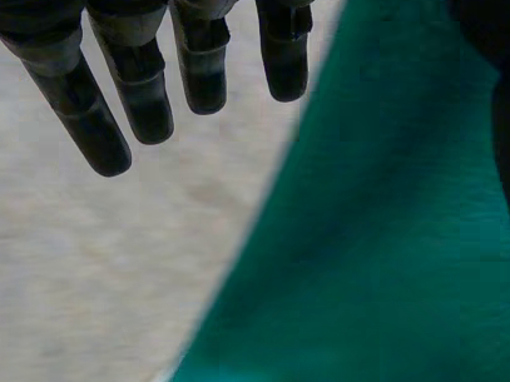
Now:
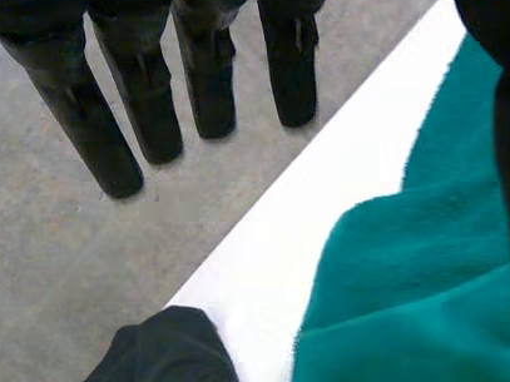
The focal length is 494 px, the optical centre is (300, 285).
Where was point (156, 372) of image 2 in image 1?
out of view
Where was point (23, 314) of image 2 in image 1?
out of view
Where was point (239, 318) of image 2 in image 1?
out of view
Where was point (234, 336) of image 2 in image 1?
out of view
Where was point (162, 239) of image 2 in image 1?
out of view
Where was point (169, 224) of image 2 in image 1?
out of view
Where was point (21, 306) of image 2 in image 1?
out of view
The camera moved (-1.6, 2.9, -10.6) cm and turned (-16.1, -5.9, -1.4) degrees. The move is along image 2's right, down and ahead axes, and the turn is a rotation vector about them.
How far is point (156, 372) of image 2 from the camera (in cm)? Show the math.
Match in image 1: out of view, so can't triangulate
Depth by eye ~ 45.1 cm
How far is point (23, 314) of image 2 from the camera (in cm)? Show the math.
Match in image 1: out of view, so can't triangulate
Depth by eye ~ 59.6 cm
